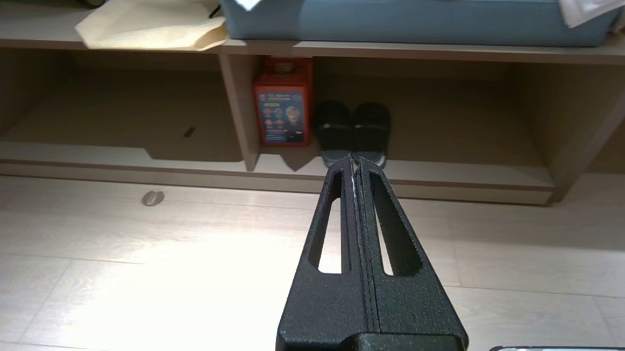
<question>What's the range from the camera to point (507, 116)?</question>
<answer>107.3 centimetres</answer>
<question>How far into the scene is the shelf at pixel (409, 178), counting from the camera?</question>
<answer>91.4 centimetres</answer>
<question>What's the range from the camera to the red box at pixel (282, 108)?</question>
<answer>92.4 centimetres</answer>
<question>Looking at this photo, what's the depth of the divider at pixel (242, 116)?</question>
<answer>83.4 centimetres</answer>
